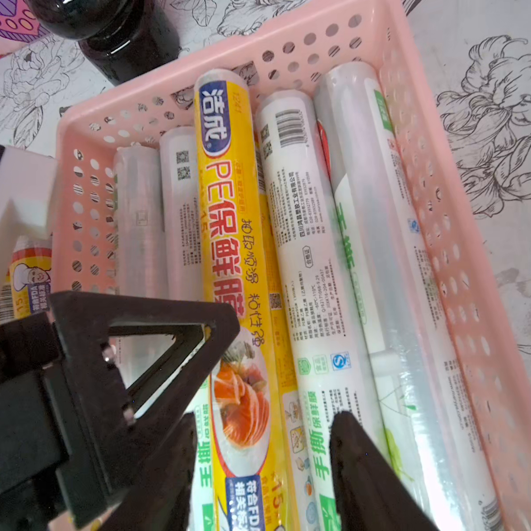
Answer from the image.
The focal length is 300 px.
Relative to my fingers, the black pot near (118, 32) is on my left.
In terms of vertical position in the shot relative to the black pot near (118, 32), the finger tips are further down.
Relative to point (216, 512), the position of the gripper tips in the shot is higher.
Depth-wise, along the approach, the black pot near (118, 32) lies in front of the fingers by 10.8 in.
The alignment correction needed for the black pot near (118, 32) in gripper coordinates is 5.5 in left and 5.6 in up.
